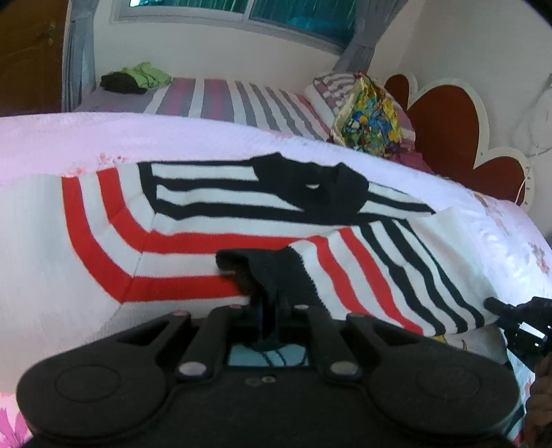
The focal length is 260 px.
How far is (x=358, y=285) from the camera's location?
0.200m

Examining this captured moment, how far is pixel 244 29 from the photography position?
1262mm

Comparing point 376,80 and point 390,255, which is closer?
point 390,255

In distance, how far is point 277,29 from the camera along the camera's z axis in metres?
1.301

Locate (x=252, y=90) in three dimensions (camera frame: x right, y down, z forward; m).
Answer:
(-0.114, -0.906, 1.426)

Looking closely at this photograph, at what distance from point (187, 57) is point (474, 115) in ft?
5.807

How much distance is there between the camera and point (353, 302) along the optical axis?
0.188 metres

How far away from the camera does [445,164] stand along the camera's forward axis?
3.941 ft

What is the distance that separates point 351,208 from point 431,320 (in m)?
0.153

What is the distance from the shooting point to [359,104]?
117.1 cm

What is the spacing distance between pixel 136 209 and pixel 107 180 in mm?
51

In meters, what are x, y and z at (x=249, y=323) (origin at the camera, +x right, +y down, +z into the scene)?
(-0.008, 0.037, 0.101)

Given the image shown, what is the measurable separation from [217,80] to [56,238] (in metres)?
1.644

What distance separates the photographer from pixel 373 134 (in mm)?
1170

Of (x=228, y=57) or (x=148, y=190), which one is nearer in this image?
(x=148, y=190)

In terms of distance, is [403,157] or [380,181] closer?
[380,181]

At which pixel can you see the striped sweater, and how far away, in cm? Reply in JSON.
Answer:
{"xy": [213, 220], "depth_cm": 21.0}

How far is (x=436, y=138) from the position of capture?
4.082 feet
